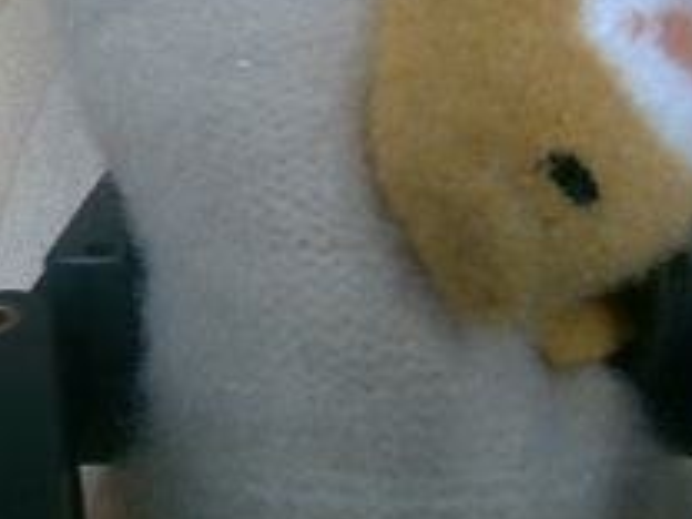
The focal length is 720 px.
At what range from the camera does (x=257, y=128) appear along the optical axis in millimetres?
76

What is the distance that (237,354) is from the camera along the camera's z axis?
0.250 ft

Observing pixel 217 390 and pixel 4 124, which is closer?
pixel 217 390

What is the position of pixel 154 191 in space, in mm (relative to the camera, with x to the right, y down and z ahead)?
(-22, -8, 82)

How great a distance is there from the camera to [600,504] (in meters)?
0.082

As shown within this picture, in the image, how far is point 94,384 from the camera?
0.271 feet

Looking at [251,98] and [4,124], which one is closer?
[251,98]

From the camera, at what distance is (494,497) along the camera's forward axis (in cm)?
7.5

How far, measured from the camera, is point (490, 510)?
7.5cm

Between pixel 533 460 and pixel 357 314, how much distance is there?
0.080 feet

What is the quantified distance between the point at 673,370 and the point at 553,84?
3.6 cm

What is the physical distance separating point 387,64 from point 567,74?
0.018 m

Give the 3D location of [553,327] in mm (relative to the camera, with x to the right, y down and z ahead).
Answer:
(23, 7, 82)

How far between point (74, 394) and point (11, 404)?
2.0 cm

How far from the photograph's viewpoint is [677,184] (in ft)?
0.245

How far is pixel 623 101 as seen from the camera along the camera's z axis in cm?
7.2

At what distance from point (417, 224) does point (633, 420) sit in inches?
1.41

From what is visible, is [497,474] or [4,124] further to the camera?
[4,124]

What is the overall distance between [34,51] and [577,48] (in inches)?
3.54

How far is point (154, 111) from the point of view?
0.263ft

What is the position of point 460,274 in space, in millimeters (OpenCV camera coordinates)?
(12, 1, 75)
